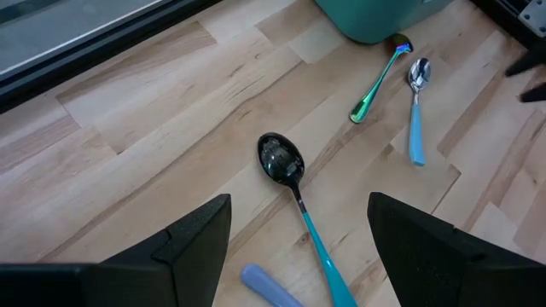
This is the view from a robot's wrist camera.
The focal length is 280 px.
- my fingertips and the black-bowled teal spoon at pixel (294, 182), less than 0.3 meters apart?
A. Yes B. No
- A
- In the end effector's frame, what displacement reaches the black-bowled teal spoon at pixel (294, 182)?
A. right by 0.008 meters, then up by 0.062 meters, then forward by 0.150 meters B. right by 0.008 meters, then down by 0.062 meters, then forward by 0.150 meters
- B
